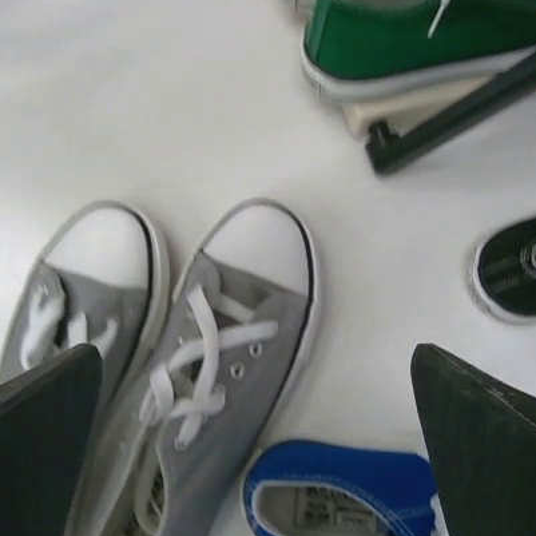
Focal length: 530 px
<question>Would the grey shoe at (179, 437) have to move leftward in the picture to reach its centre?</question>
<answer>no</answer>
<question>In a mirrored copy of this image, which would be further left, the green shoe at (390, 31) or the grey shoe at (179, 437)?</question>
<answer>the green shoe</answer>
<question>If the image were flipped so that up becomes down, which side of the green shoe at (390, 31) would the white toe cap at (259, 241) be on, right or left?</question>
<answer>left</answer>
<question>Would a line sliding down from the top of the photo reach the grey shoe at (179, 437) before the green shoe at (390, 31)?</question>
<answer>no</answer>
